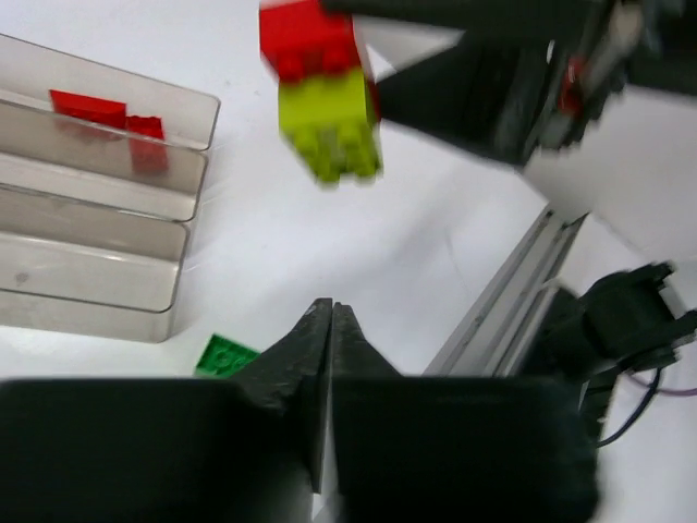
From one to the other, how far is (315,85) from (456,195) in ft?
1.503

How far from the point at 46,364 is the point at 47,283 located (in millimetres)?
65

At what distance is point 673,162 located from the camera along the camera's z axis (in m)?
0.572

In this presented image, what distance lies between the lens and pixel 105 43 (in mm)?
483

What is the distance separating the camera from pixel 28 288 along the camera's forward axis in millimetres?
319

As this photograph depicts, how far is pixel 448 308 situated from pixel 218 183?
27.7cm

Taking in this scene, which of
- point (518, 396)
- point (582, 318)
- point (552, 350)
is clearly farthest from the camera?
point (552, 350)

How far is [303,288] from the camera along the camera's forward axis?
41.1 centimetres

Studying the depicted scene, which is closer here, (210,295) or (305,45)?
(305,45)

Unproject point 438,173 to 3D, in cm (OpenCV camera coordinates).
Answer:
(12.3, -12.6, 58.8)

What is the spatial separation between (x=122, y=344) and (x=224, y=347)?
0.251 ft

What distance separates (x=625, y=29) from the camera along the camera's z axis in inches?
4.53

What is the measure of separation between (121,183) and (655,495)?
0.615 metres

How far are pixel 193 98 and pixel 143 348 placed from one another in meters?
0.241

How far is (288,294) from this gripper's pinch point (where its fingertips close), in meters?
0.256

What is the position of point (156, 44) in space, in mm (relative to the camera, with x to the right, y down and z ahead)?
(-233, -268, 513)

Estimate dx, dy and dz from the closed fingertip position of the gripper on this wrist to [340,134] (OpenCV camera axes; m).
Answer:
(0.003, -0.063, 0.003)

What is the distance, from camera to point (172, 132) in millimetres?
447

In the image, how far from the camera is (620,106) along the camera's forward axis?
1.884ft

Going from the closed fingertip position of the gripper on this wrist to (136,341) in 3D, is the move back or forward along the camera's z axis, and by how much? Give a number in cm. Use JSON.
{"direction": "forward", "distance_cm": 17.8}

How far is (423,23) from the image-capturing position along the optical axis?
125mm

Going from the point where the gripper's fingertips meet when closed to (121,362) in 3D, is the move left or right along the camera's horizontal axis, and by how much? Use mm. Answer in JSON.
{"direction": "left", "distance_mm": 163}

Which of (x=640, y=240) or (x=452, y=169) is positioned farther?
(x=640, y=240)

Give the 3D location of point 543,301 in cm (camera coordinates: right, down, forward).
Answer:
(23.9, 4.4, 52.1)

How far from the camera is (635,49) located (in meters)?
0.119

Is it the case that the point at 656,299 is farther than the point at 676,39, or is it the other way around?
the point at 656,299

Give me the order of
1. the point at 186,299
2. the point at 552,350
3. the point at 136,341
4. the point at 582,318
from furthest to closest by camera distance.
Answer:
the point at 552,350, the point at 582,318, the point at 186,299, the point at 136,341
